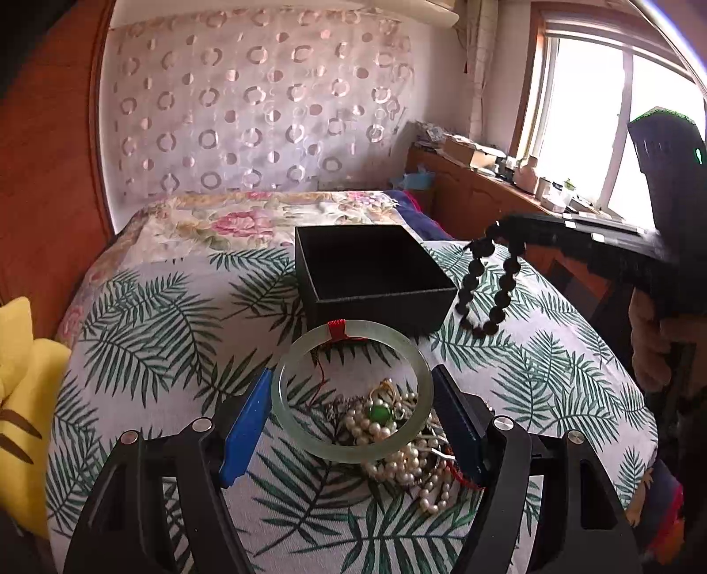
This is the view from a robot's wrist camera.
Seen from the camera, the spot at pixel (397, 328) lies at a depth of 239 millimeters.
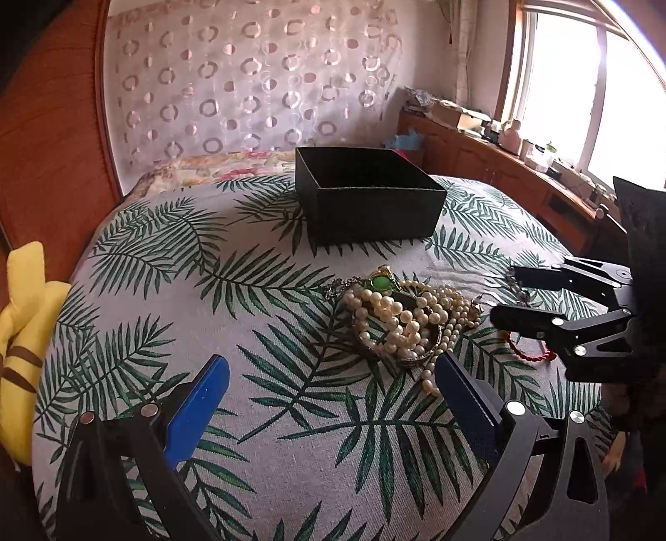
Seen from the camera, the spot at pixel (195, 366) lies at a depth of 138 millimeters.
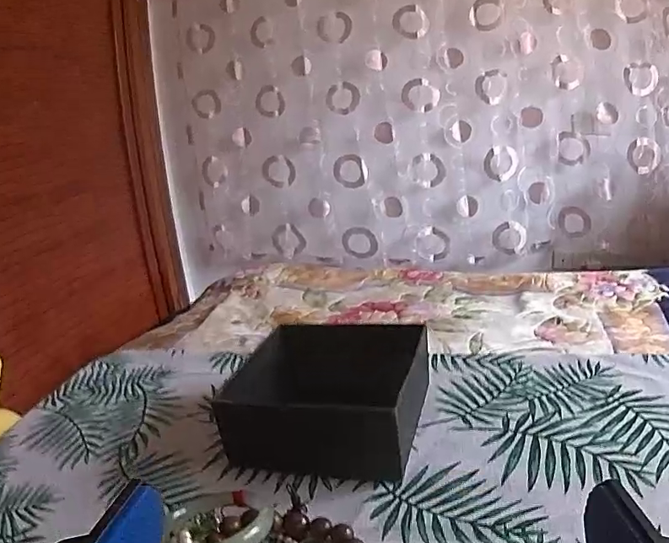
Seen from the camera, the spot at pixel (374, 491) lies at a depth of 308 millimeters.
